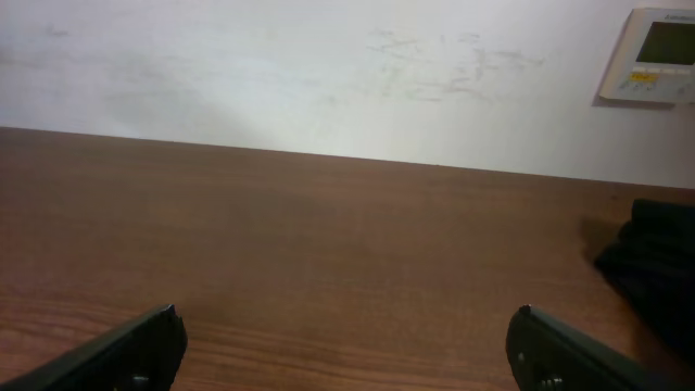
The approach depth from the fingertips to the dark fabric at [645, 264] is about 22 centimetres.
Laterally, the dark fabric lies away from the gripper tips by 30 centimetres to the right.
